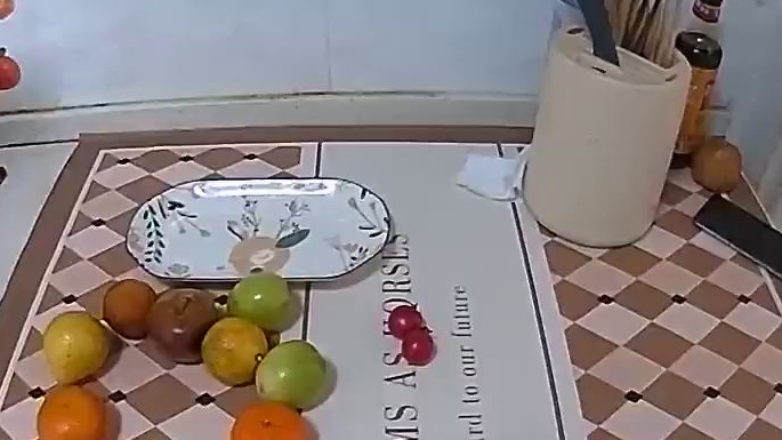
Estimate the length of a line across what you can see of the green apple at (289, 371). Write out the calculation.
True span ≈ 5.8 cm
Edge pixels: (260, 363), (327, 382)
Span in pixels = √((327 - 260)² + (382 - 363)²) = 70 px
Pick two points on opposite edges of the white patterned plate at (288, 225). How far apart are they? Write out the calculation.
True span ≈ 28.0 cm
Edge pixels: (129, 230), (391, 230)
Span in pixels = 391 - 129 = 262 px
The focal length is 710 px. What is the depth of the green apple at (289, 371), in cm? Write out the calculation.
Depth = focal length · true span / span in pixels = 710 · 5.8 / 70 = 58.8 cm
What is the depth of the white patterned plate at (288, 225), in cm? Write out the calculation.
Depth = focal length · true span / span in pixels = 710 · 28.0 / 262 = 75.9 cm
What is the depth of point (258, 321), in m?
0.633
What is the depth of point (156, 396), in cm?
61.2
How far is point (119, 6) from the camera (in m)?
0.776
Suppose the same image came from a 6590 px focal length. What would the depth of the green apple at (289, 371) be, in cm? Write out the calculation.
Depth = focal length · true span / span in pixels = 6590 · 5.8 / 70 = 546.0 cm
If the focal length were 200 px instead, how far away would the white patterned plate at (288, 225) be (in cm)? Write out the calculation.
Depth = focal length · true span / span in pixels = 200 · 28.0 / 262 = 21.4 cm
